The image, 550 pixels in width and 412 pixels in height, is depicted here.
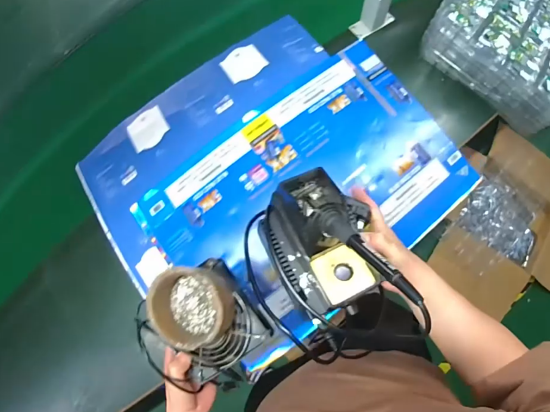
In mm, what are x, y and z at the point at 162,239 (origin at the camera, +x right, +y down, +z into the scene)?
(-207, 62, 650)

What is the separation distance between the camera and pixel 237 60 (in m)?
0.69

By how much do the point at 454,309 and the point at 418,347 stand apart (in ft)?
0.32

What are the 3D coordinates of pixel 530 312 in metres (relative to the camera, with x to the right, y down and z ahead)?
(0.991, 0.462, 1.173)

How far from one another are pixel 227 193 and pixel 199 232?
85 mm

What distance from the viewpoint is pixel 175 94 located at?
0.70 m

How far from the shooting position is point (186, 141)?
2.185 feet

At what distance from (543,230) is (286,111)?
3.920 feet

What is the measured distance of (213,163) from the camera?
0.66 m

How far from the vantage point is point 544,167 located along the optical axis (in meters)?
1.16

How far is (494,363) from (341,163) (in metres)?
0.42

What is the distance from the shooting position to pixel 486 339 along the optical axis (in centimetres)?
36.7

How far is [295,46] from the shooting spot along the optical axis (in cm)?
67.7

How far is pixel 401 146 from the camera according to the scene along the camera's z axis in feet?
2.13

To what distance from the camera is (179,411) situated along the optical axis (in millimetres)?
411

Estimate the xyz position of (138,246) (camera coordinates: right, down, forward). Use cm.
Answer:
(-25.8, 7.8, 65.6)

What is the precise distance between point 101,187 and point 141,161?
0.332ft

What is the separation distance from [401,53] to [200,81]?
0.41m
